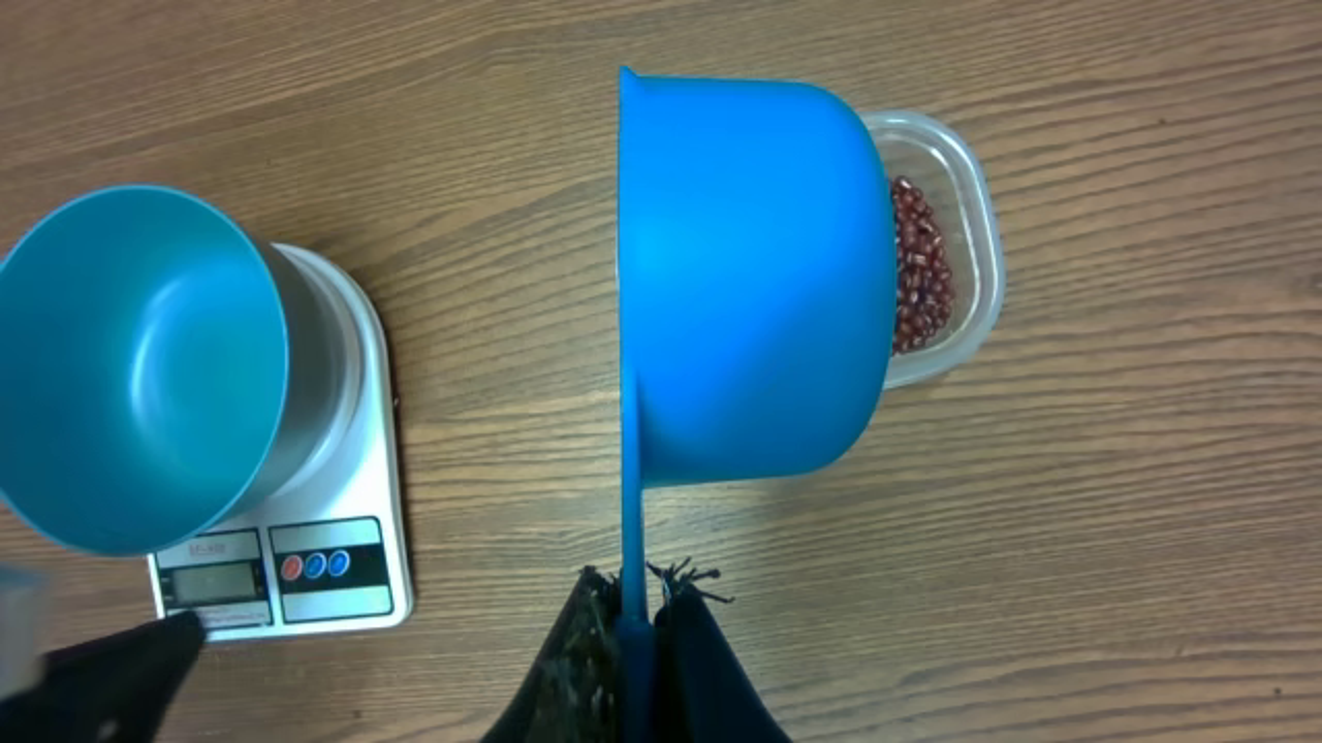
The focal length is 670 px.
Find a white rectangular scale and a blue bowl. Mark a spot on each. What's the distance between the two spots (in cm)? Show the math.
White rectangular scale: pixel (296, 568), depth ≈ 36.9 cm
Blue bowl: pixel (145, 318), depth ≈ 36.3 cm
Difference across the image ≈ 16.0 cm
Depth difference = 36.9 − 36.3 = 0.6 cm
Straight-line distance = √(difference across the image² + depth difference²) = √(16.0² + 0.6²) = 16.0 cm
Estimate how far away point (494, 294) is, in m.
0.38
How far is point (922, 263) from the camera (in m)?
0.31
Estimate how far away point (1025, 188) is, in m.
0.34
